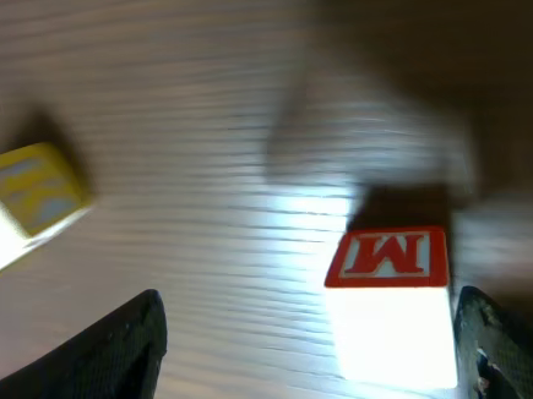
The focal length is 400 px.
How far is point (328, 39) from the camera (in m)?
0.107
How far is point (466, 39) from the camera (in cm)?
9.8
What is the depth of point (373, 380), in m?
0.108
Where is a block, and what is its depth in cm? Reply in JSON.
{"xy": [386, 278], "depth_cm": 9.9}
